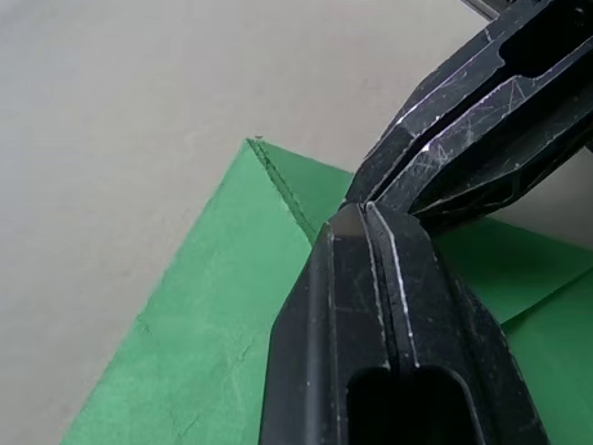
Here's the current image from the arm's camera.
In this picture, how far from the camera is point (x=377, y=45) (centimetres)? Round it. 16cm.
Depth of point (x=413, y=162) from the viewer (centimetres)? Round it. 10cm.
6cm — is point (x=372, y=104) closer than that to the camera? No.
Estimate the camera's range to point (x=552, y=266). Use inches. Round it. 5in.
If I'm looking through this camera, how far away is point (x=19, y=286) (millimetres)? 108mm.
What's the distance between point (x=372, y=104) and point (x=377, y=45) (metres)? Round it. 0.03m.
